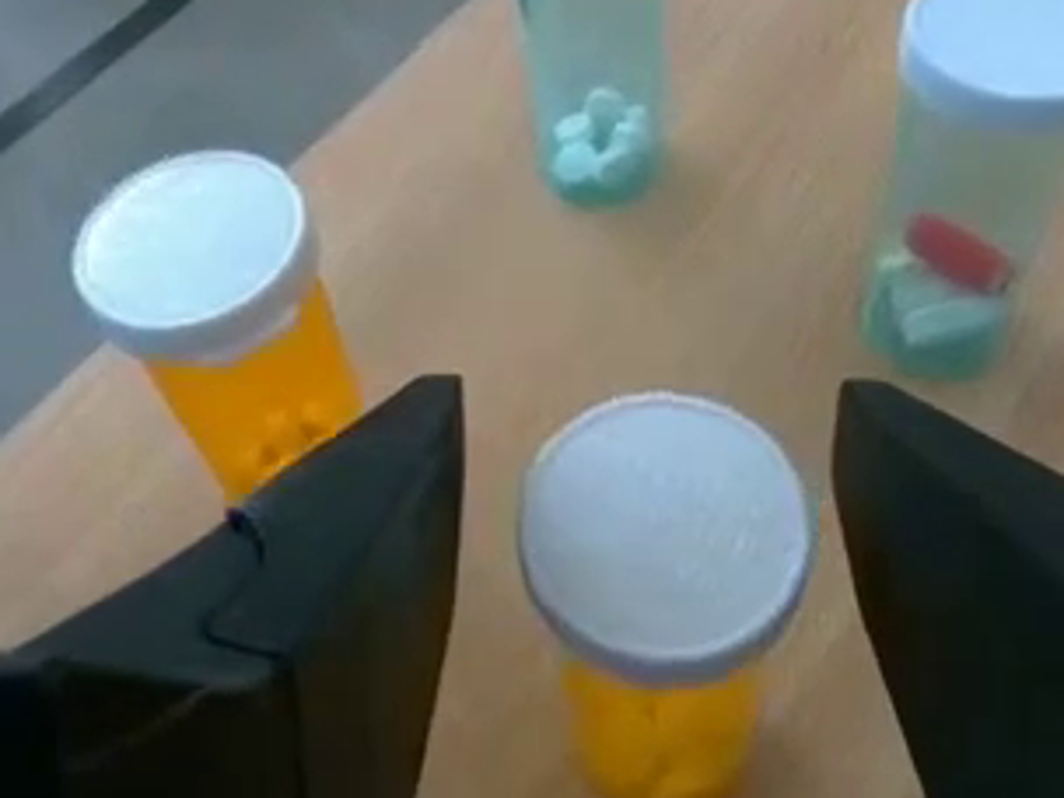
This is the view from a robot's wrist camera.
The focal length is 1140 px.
Compute the depth of the white cap at (197, 246) in camera coordinates. A rough figure will do. Answer: Approximately 5 inches
would the white cap at (197, 246) be more than 2 inches across Answer: No
